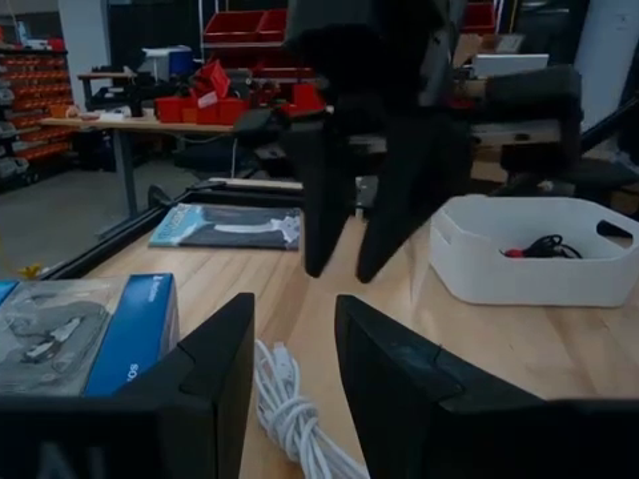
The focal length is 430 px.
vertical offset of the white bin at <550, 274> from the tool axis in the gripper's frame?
Shift 12.5 centimeters down.
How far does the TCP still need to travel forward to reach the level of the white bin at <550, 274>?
Around 30.7 centimeters to go.
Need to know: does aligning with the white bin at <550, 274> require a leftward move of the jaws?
No.
